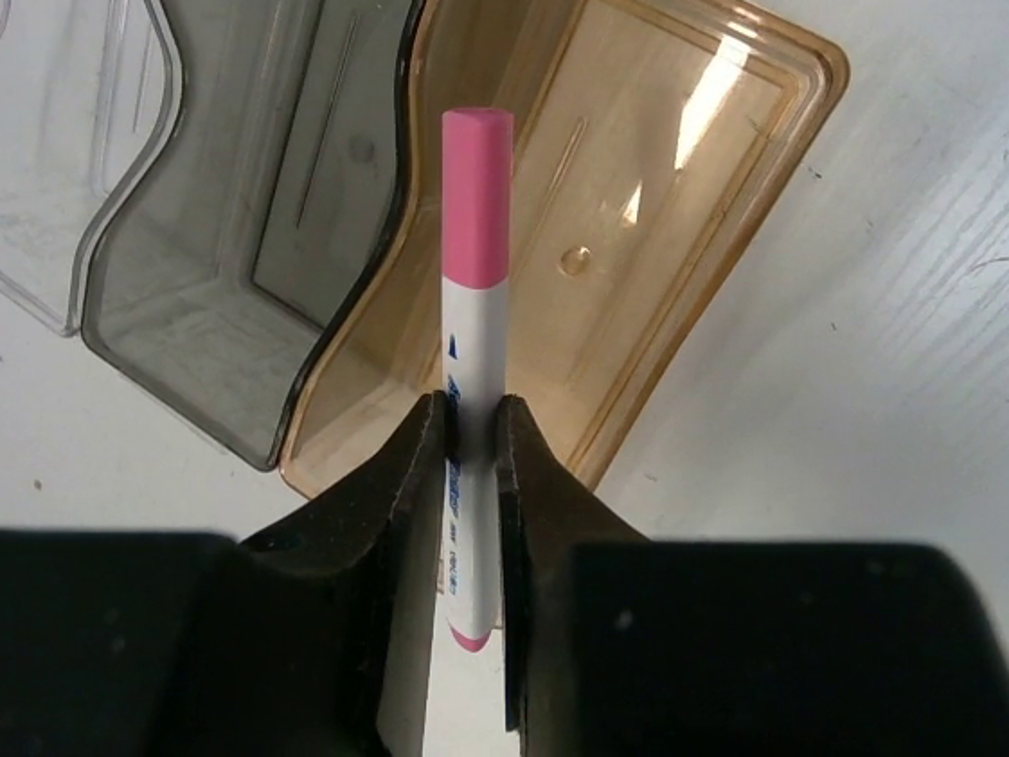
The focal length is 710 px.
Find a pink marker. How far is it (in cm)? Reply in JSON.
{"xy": [475, 135], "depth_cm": 11.7}
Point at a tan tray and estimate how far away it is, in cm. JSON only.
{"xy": [668, 101], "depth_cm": 19.1}
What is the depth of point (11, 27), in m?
0.280
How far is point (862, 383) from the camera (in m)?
0.195
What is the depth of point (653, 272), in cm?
20.8
